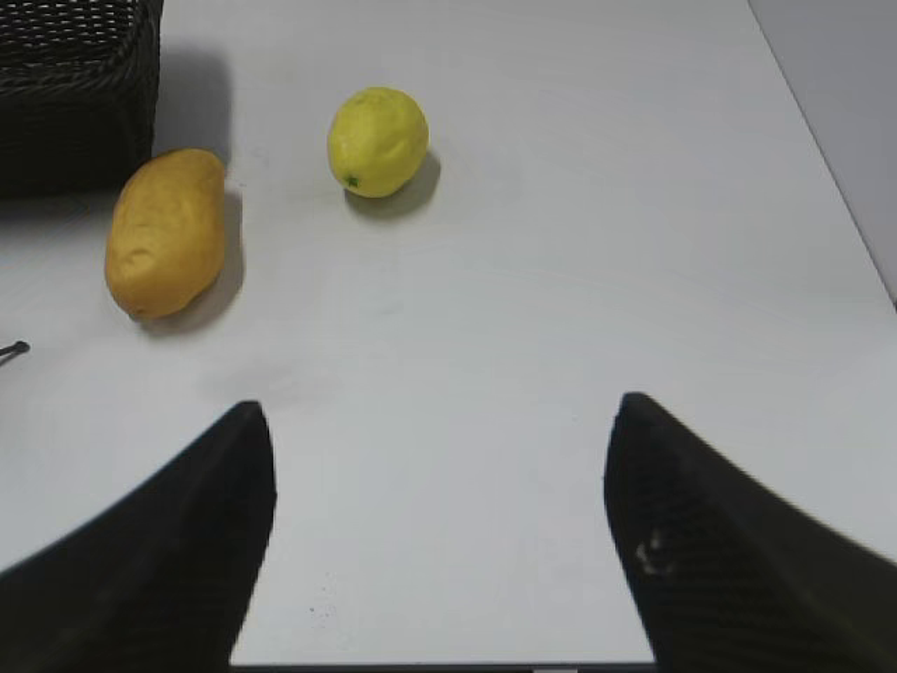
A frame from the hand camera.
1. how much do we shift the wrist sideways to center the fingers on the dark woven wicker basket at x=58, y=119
left by 23.6 cm
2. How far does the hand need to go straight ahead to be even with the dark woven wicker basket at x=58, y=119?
~35.4 cm
